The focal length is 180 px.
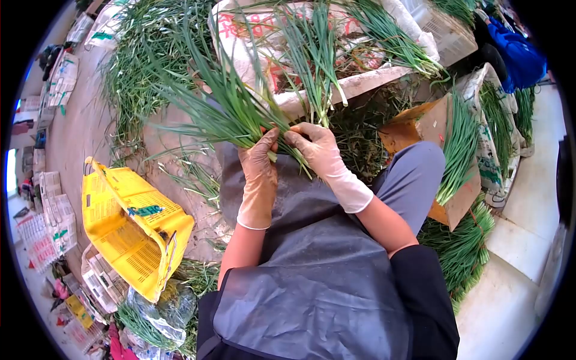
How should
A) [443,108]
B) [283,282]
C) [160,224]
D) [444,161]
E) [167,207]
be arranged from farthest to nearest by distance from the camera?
[167,207], [160,224], [443,108], [444,161], [283,282]

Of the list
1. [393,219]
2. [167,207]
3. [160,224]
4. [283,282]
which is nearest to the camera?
[283,282]

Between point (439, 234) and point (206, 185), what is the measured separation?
1.199 metres

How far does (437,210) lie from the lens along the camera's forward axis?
0.590 metres

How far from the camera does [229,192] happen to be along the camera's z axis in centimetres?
44.7

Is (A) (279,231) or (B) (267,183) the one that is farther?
(A) (279,231)

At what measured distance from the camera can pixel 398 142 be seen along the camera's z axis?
647 mm

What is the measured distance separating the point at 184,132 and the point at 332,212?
14.75 inches

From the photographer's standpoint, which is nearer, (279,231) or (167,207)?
(279,231)

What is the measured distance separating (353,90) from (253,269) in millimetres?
477

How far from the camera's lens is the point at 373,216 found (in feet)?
1.085

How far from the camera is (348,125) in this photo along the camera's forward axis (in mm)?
765

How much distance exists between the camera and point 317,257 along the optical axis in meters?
0.306

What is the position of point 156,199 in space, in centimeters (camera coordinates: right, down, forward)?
(-66.4, 8.3, 73.0)

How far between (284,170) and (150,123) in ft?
2.882

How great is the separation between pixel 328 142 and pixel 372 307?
0.849 feet

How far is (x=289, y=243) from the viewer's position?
13.86 inches

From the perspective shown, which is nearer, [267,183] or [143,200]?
[267,183]

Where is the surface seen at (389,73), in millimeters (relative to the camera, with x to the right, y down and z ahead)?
(286, -316, 405)

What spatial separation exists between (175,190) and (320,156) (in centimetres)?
86.6

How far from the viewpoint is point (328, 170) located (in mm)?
302

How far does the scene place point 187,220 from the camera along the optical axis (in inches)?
31.37

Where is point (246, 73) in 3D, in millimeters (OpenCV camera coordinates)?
(-115, -282, 409)
